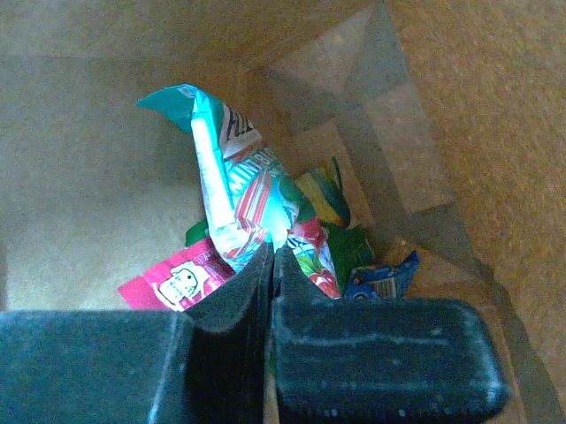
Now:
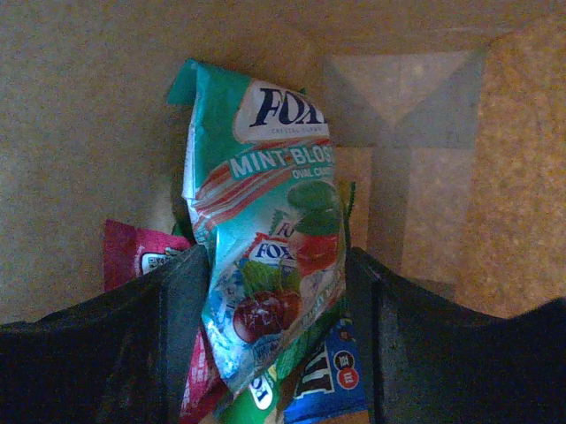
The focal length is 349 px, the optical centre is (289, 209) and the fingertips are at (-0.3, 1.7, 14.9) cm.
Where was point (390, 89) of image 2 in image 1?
[324, 66]
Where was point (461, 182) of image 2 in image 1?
[415, 111]
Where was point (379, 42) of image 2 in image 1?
[291, 35]
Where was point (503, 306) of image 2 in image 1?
[489, 199]
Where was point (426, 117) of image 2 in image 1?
[363, 72]
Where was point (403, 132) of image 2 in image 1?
[351, 94]
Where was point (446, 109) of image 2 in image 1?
[375, 59]
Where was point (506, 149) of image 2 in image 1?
[429, 67]
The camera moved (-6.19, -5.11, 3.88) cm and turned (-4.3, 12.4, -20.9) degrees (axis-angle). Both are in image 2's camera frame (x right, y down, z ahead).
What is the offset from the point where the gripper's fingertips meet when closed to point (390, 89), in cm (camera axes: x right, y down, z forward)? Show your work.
Match in image 1: (324, 66)
Lens distortion: small
Without the rotation = (324, 66) rotated by (4.3, -12.4, 20.9) degrees = (304, 46)
Disparity in x = 304 − 390 = -86 px
Pixels from centre = 304 − 289 = 15 px
Depth = (focal length × move right − pixels from centre × move ahead) / disparity = (349 × (-6.19) − 15 × 3.88) / (-86) = (-2160.31 − 58.2) / (-86) = -2218.51 / (-86) = 25.8 cm
Right of the camera = (x − centre x) × depth / focal length = (390 − 289) × 25.8 / 349 = 7.5 cm
Down from the camera = (y − centre y) × depth / focal length = (89 − 209) × 25.8 / 349 = -8.9 cm
From the fingertips = (right, down, depth) − fingertips = (7.5, -8.9, 25.8) − (-0.3, 1.7, 14.9) = (7.8, -10.6, 10.9) cm
Between the fingers? no
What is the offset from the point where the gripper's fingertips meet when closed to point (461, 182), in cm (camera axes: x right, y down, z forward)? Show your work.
Match in image 1: (415, 111)
Lens distortion: small
Without the rotation = (415, 111) rotated by (4.3, -12.4, 20.9) degrees = (367, 126)
Disparity in x = 367 − 461 = -94 px
Pixels from centre = 367 − 289 = 78 px
Depth = (focal length × move right − pixels from centre × move ahead) / disparity = (349 × (-6.19) − 78 × 3.88) / (-94) = (-2160.31 − 302.64) / (-94) = -2462.95 / (-94) = 26.2 cm
Right of the camera = (x − centre x) × depth / focal length = (461 − 289) × 26.2 / 349 = 12.9 cm
Down from the camera = (y − centre y) × depth / focal length = (182 − 209) × 26.2 / 349 = -2.0 cm
From the fingertips = (right, down, depth) − fingertips = (12.9, -2.0, 26.2) − (-0.3, 1.7, 14.9) = (13.2, -3.7, 11.3) cm
Between the fingers? no
